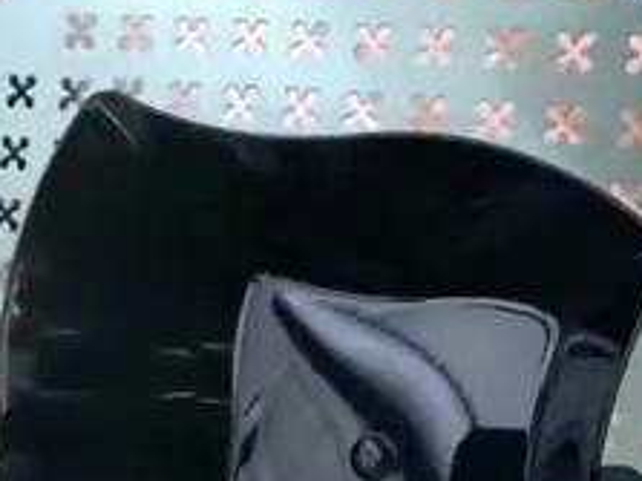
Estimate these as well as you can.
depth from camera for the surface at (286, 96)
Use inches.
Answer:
6.3 in
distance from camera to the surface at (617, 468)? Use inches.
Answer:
3.8 in
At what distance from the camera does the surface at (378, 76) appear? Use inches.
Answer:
6.0 in
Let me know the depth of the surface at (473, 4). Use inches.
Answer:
5.8 in
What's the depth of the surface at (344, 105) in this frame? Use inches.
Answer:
6.1 in
